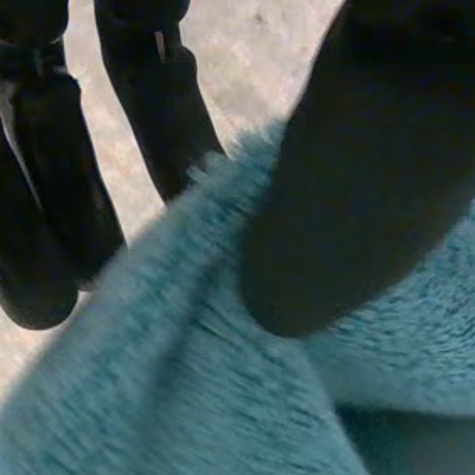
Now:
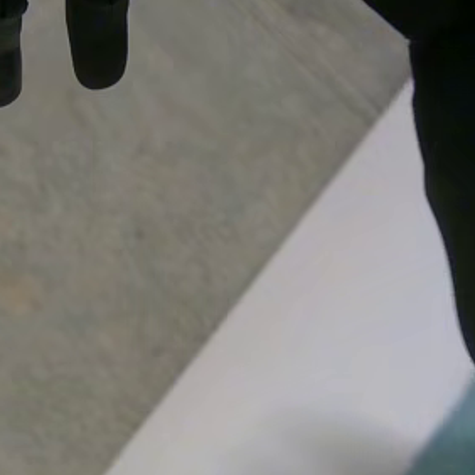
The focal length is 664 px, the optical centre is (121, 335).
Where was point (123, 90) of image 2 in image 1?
hidden
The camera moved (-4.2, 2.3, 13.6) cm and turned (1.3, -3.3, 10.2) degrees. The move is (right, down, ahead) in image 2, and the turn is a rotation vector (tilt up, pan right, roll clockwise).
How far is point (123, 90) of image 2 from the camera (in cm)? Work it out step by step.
Same point in image 1: hidden, so can't triangulate
Depth ≈ 52.1 cm
